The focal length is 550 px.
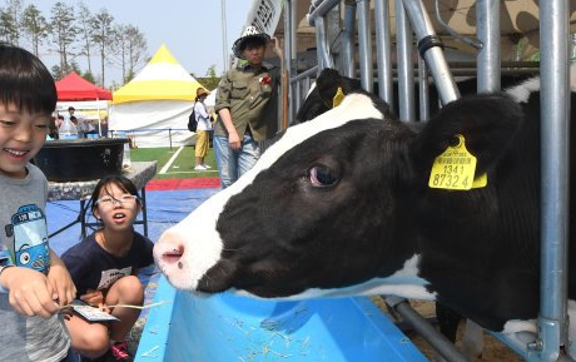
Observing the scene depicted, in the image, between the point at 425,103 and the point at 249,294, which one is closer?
the point at 249,294

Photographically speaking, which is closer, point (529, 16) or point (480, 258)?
point (480, 258)

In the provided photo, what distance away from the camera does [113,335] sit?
2842 millimetres

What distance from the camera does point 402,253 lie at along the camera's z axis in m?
1.56

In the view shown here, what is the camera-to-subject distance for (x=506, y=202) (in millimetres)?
1468

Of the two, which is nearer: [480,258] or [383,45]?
[480,258]

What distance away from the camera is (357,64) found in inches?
195

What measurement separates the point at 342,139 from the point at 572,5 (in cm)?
550

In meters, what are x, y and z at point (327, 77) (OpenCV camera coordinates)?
(0.15, -0.41, 2.22)

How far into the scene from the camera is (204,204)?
149cm

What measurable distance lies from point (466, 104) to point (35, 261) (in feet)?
3.64

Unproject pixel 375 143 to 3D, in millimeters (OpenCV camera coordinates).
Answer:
(228, -100, 1495)

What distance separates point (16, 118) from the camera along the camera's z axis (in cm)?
149

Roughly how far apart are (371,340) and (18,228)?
133cm

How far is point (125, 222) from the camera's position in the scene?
2.77 meters

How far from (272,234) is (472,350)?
1999mm

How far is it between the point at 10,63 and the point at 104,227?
5.00 ft

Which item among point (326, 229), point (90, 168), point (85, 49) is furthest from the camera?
point (85, 49)

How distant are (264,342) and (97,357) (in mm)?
829

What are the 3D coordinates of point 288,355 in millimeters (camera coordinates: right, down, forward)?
(-1, 827, 2633)

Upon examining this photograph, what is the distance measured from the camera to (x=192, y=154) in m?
17.2

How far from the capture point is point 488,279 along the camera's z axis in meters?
1.52

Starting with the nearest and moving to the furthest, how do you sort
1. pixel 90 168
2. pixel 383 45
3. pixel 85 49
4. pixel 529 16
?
pixel 383 45 → pixel 90 168 → pixel 529 16 → pixel 85 49
